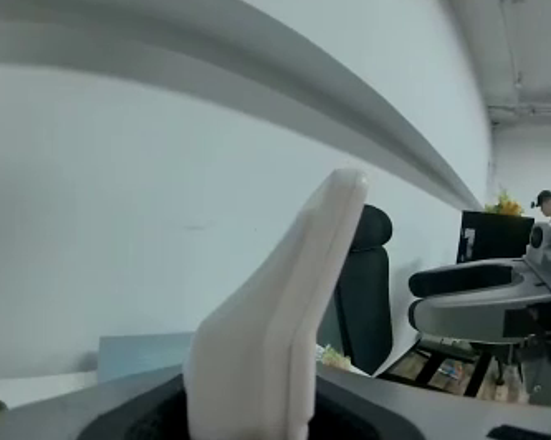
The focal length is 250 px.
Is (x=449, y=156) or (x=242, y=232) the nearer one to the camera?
(x=242, y=232)

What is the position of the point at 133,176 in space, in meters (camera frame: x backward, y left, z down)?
(-0.439, 0.277, -0.090)

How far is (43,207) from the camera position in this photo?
1.082ft

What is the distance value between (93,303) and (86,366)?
0.149 m

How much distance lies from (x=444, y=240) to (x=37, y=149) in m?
2.915

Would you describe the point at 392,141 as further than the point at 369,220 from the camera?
Yes

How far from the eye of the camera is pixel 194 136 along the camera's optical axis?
51.7 centimetres

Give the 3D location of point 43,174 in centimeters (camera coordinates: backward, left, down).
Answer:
(-32.5, 39.9, -8.7)

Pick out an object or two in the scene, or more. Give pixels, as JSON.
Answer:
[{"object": "calculator", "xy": [277, 387]}]

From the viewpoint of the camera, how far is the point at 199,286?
563mm

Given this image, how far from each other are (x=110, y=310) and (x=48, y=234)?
0.196 meters

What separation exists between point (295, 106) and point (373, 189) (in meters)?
0.565

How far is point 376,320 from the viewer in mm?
916

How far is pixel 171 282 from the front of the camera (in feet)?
1.682

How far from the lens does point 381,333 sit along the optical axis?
94.9cm

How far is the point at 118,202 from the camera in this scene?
1.389 ft

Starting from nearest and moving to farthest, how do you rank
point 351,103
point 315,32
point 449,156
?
point 315,32
point 351,103
point 449,156

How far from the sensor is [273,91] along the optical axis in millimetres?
652
